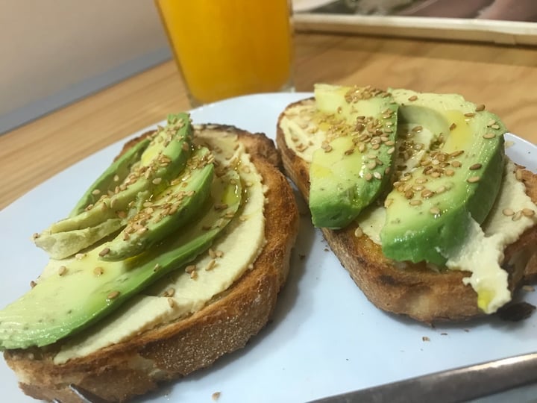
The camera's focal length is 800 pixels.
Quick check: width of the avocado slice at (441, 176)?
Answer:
About 3.7cm.
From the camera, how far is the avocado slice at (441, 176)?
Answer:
About 30.8cm.
